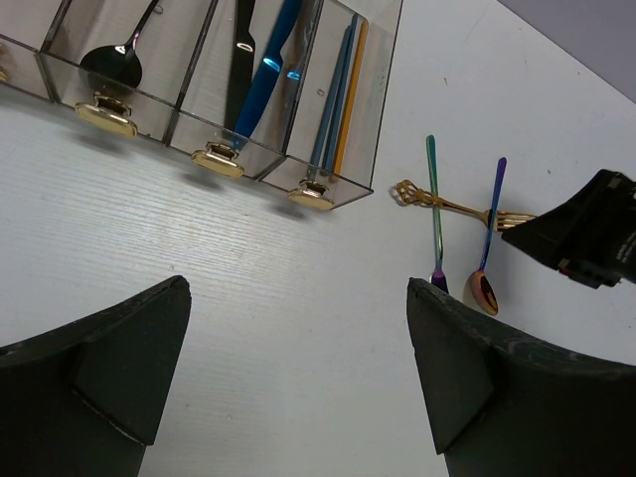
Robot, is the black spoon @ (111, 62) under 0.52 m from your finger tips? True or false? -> true
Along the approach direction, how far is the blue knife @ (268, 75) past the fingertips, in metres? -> 0.257
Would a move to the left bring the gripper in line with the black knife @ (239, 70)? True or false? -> true
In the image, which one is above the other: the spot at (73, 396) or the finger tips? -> the finger tips
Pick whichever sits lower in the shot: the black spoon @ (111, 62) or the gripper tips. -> the gripper tips
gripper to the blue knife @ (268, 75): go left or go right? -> left
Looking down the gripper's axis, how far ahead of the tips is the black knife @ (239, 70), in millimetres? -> 253
